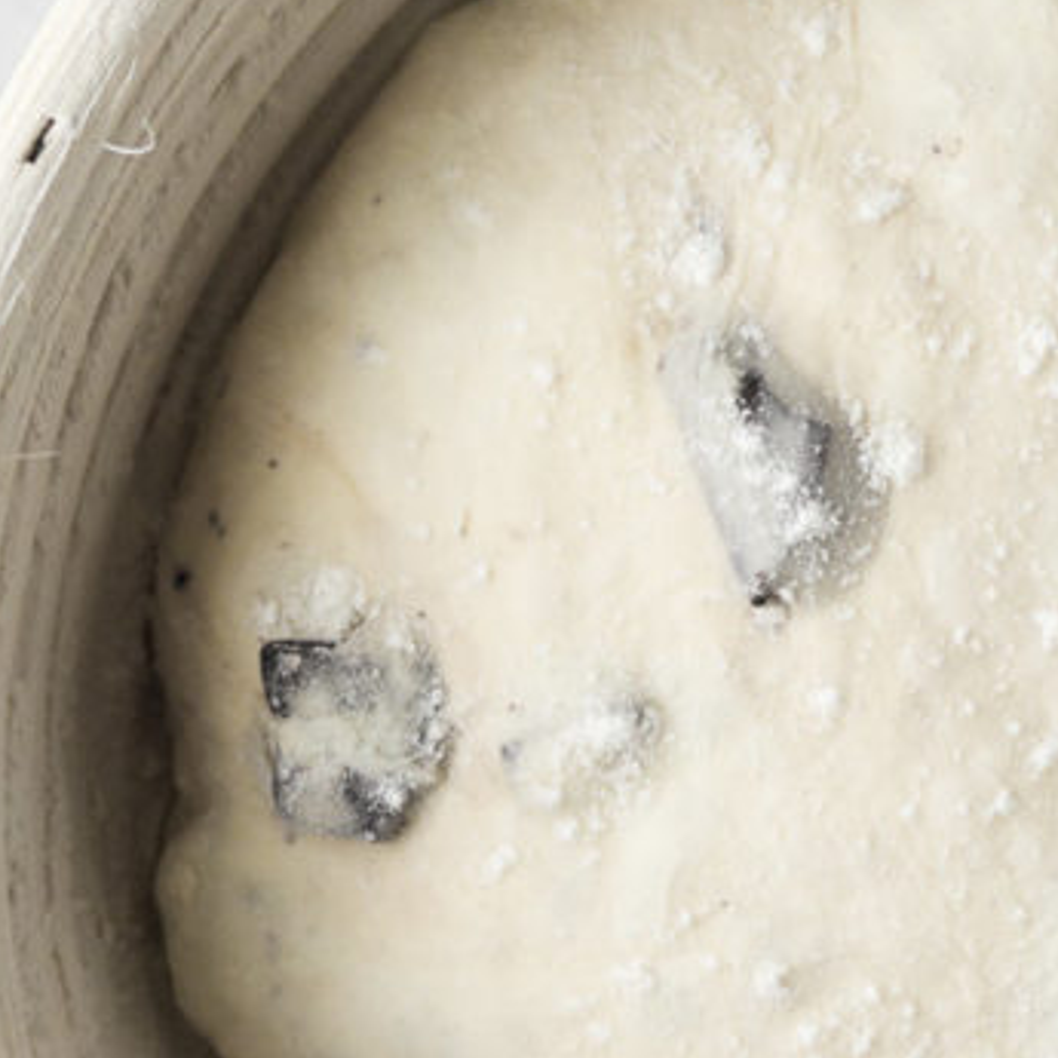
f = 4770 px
Q: Please report the distance between the lens and the chocolate chunk seen at [771, 464].
A: 38.4 cm
Q: How far does the camera sit from point [930, 406]?
A: 38.6 cm
Q: What distance is there between point [930, 406] and the chocolate chunk seen at [771, 464]?
A: 1.4 cm
Q: Could you estimate how far point [958, 23] is from the camera?
A: 39.1 cm
Q: I want to know how far point [679, 967] is from the camera.
A: 38.8 cm
Q: How far from the camera would you say point [1053, 851] is?
A: 38.5 cm
